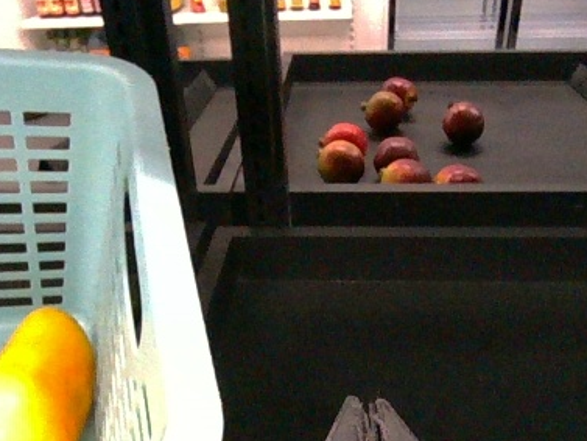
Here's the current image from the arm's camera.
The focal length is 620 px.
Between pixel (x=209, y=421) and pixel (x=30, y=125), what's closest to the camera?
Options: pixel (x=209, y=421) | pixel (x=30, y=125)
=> pixel (x=209, y=421)
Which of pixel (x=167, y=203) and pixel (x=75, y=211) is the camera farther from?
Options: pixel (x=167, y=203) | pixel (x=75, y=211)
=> pixel (x=75, y=211)
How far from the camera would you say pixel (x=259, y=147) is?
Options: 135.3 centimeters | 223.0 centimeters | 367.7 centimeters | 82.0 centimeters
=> 82.0 centimeters
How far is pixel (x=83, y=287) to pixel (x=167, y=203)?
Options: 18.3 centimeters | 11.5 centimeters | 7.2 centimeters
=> 18.3 centimeters
